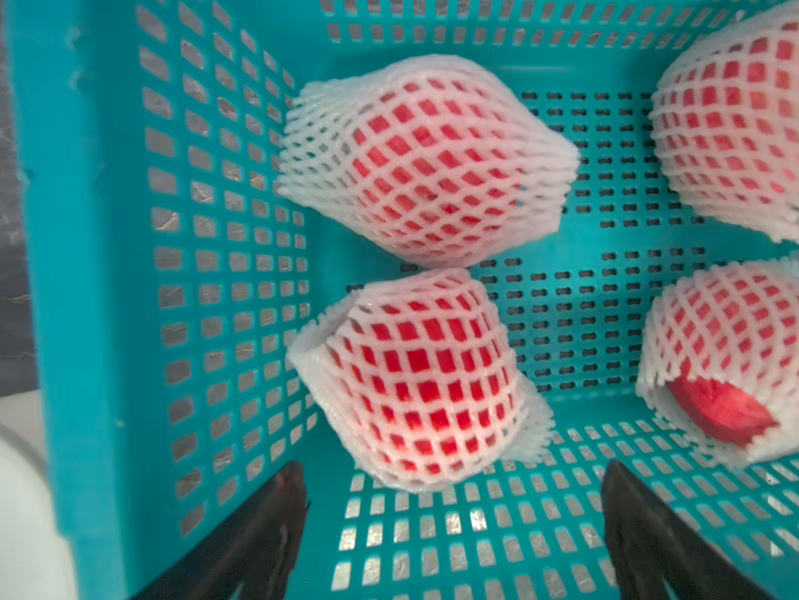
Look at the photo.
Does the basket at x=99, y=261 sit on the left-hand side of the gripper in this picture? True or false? True
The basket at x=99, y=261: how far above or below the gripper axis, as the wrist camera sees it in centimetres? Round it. 6 cm up
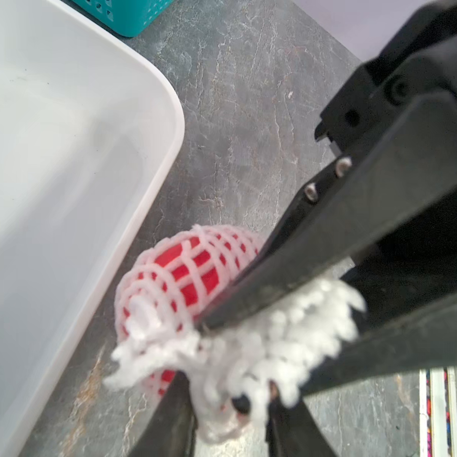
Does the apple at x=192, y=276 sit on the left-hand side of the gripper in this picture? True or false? True
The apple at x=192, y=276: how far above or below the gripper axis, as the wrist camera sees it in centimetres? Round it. 4 cm up
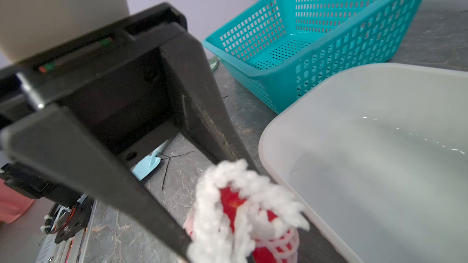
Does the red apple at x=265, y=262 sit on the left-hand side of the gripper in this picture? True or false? False
